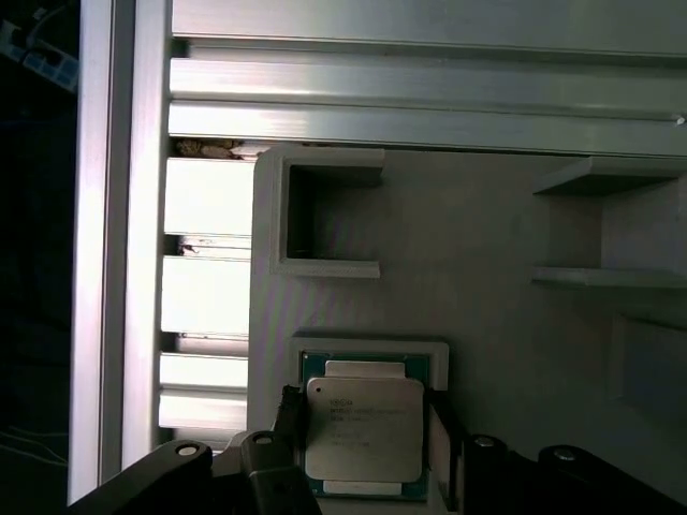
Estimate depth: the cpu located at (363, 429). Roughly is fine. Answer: 15 centimetres
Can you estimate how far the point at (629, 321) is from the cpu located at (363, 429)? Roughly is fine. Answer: 11 centimetres
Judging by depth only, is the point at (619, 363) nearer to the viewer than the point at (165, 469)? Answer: No
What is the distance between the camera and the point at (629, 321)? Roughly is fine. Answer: 16 centimetres
